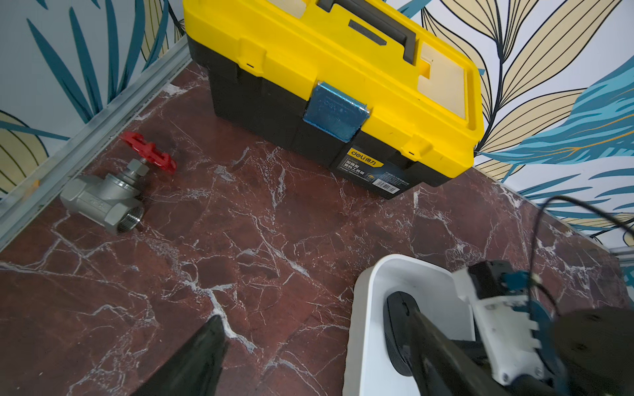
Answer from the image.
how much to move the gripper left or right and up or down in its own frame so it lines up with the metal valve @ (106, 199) Left by 225 mm / down by 20 mm.
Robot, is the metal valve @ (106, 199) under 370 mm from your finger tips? Yes.
